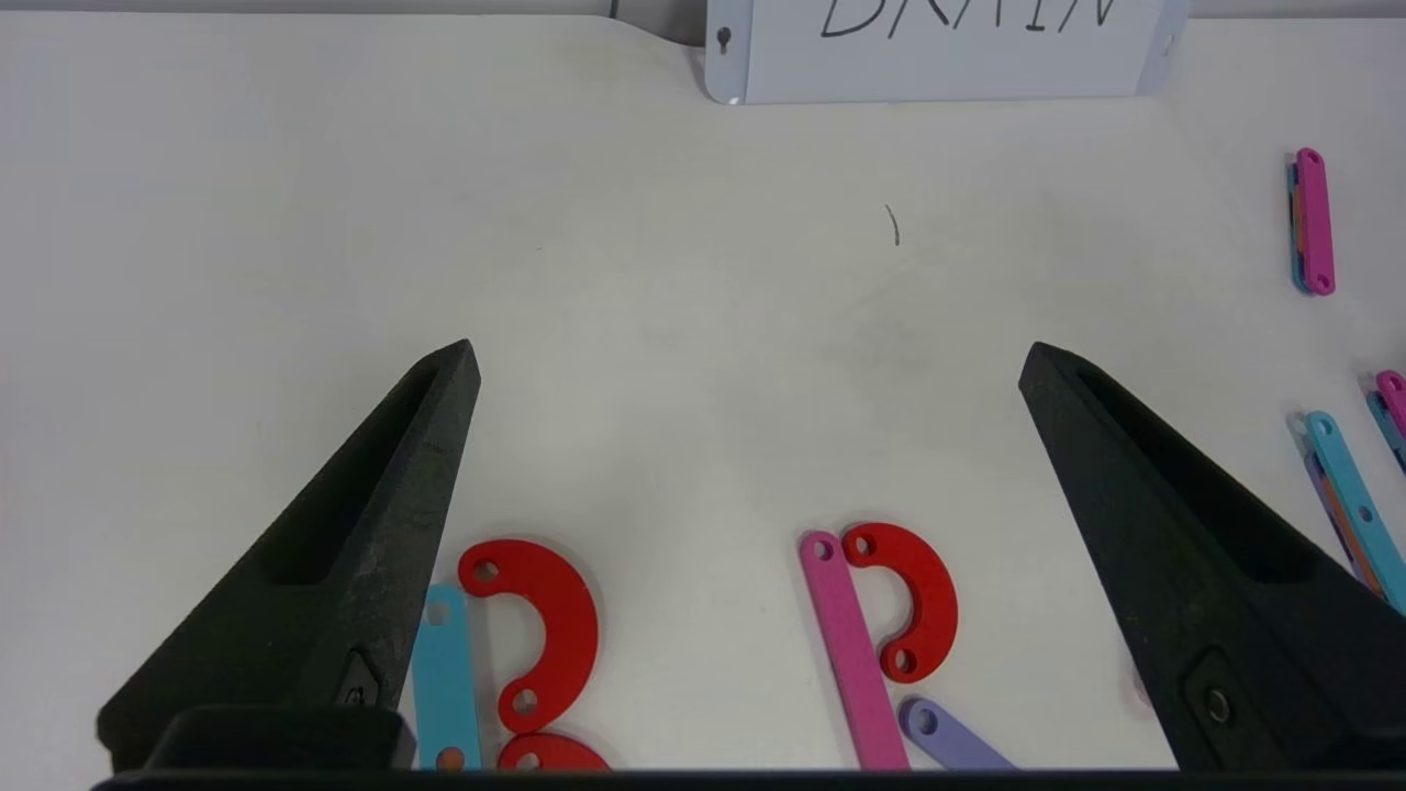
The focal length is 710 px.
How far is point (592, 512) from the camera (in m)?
0.297
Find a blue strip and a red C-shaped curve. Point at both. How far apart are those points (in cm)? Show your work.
Blue strip: at (446, 717), depth ≈ 24.6 cm
Red C-shaped curve: at (505, 567), depth ≈ 27.4 cm
Offset in the image plane ≈ 4.8 cm
Depth offset = 27.4 - 24.6 = 2.8 cm
Straight-line distance = sqrt(offset in the image plane^2 + depth offset^2) = sqrt(4.8^2 + 2.8^2) = 5.6 cm
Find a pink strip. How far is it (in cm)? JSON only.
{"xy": [1315, 234], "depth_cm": 46.6}
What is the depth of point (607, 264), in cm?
34.5
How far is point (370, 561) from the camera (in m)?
0.078
